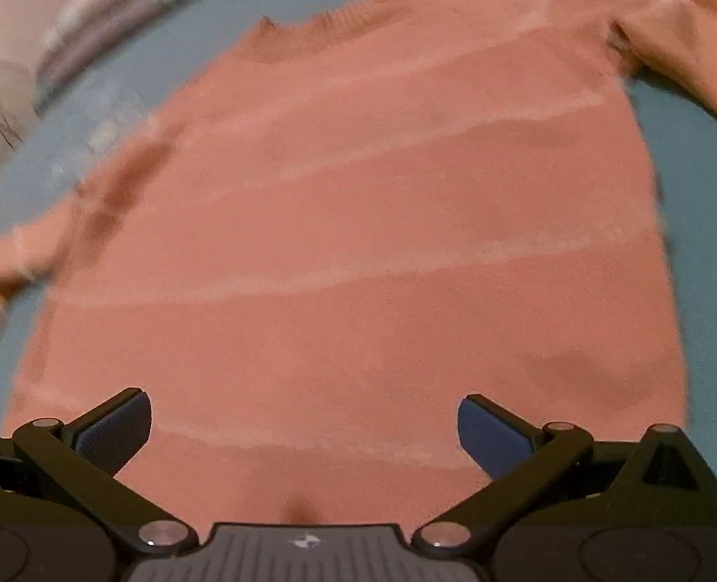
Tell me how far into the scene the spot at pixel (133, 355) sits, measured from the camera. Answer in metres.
0.289

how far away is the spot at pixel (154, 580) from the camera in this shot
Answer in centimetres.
4.4

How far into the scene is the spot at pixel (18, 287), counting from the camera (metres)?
0.460

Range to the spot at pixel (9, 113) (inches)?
58.9

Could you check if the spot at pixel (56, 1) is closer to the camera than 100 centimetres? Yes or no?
no

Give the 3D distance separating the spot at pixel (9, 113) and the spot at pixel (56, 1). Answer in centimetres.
67.5

